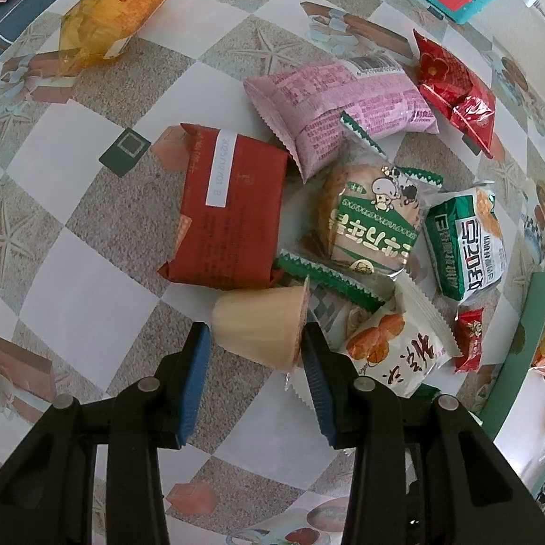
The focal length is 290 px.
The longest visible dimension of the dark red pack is 65mm.
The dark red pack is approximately 41mm in width.
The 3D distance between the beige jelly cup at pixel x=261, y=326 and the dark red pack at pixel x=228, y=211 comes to 47mm.
